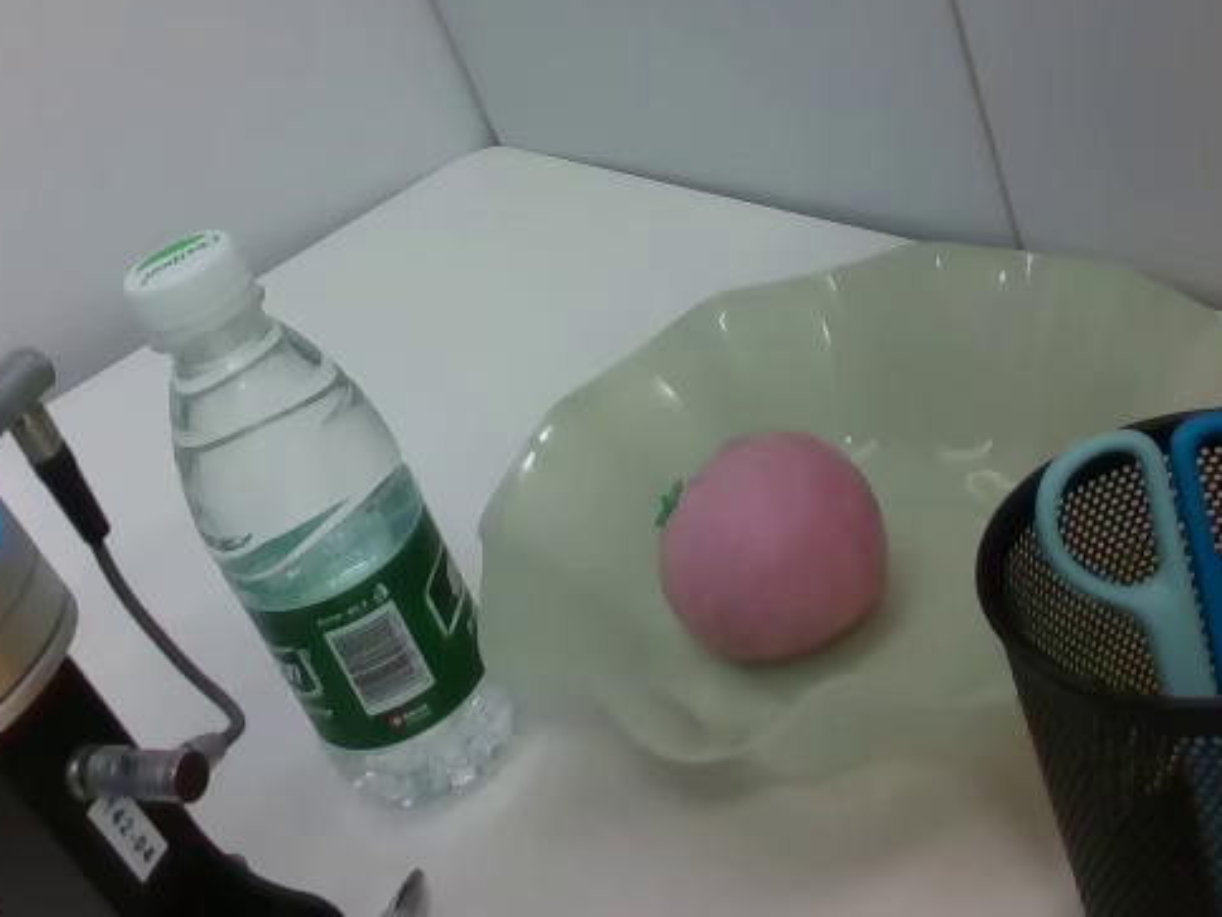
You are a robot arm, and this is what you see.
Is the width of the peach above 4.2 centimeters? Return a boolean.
true
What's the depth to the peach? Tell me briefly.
Depth: 41.9 centimeters.
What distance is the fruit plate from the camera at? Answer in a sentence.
It's 46.1 centimeters away.
